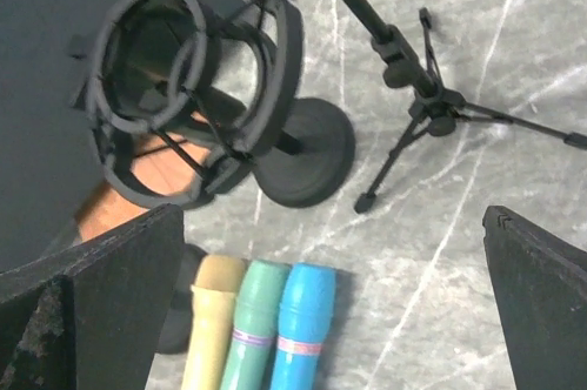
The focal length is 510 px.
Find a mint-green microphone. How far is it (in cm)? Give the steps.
Position in the image: (255, 311)
Endpoints: (230, 346), (269, 354)
Apparent size = √((269 − 230)² + (354 − 346)²) = 40 px
Real size ≈ 3.4 cm
Depth = focal length × real size ÷ apparent size = 510 × 3.4 ÷ 40 = 43.4 cm
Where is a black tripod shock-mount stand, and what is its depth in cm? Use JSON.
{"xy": [439, 109], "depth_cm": 39.0}
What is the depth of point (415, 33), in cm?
48.7
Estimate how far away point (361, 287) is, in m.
0.438
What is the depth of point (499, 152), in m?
0.419
